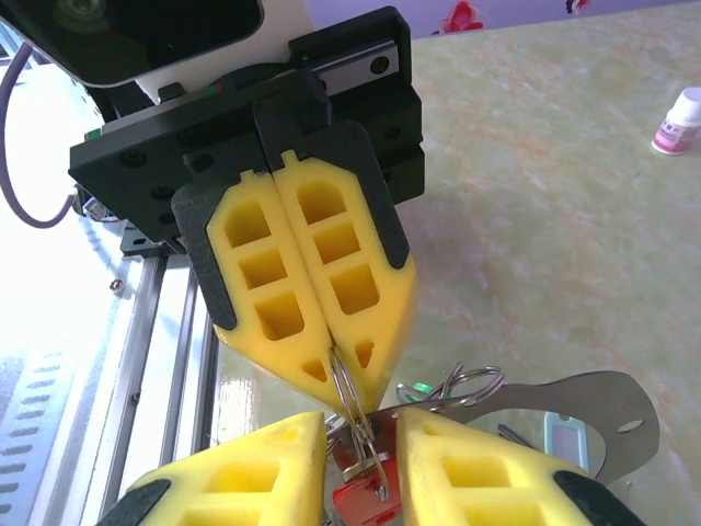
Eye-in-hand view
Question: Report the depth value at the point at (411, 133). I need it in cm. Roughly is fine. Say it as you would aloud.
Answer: Fifteen centimetres

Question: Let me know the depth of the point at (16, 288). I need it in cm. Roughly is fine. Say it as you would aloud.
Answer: Thirty-five centimetres

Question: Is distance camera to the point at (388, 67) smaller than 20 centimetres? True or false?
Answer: True

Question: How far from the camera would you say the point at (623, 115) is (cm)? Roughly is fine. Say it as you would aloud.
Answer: Forty-two centimetres

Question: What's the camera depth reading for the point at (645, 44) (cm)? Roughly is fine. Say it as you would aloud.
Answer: Fifty-one centimetres

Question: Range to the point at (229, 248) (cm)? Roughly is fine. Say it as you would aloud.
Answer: Ten centimetres

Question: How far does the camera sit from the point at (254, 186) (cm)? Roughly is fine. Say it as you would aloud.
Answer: Eleven centimetres

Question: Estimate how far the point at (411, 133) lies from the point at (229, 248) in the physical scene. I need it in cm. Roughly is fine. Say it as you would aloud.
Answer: Eight centimetres

